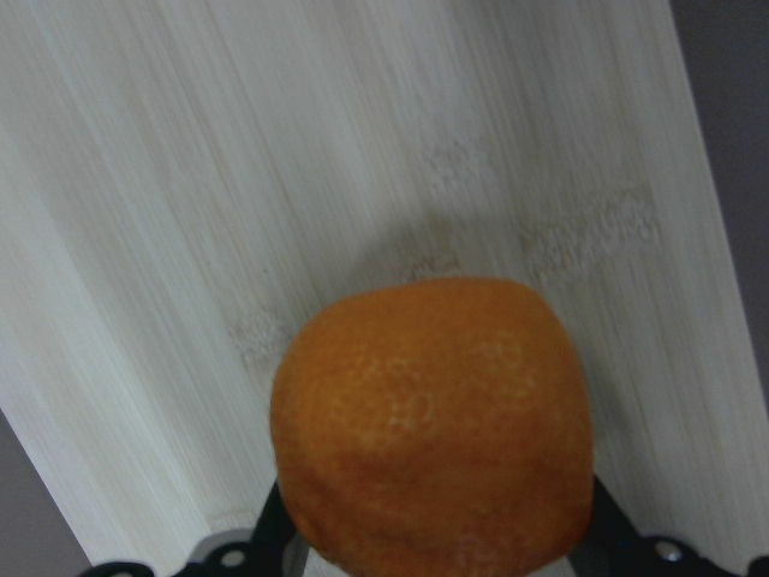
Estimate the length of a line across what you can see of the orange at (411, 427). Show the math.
True size ≈ 7.4 cm
Edges: (272, 427), (589, 427)
Size in the image = 589 − 272 = 317 px
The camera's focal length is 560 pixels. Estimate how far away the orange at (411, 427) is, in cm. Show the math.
Depth = focal length × true size / size in the image = 560 × 7.4 / 317 = 13.1 cm
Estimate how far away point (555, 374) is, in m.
0.124
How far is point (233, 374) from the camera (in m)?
0.183
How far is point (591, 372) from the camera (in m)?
0.171
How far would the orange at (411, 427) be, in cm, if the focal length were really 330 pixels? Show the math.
Depth = focal length × true size / size in the image = 330 × 7.4 / 317 = 7.7 cm
